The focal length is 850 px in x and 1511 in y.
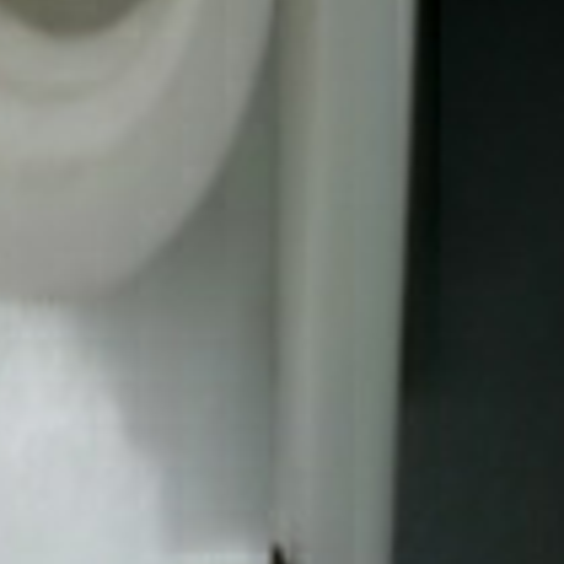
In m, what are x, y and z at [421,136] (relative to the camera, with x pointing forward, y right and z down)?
(0.083, 0.014, -0.008)

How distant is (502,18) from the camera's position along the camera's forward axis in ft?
0.297

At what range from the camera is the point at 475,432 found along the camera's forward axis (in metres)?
0.103

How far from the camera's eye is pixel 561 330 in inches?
3.97

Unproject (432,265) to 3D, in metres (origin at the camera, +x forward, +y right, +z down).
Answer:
(0.093, 0.016, -0.001)

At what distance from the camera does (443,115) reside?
9.0 centimetres

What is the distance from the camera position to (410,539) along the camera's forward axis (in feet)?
0.332

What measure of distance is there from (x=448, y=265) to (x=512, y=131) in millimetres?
11

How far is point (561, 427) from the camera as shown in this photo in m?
0.104

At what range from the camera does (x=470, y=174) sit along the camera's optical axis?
0.094 metres

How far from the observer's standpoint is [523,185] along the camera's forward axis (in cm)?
9.6

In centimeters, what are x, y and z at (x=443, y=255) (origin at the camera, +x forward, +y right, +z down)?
(9.5, 1.8, -0.2)

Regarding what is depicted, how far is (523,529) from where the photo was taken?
0.351ft
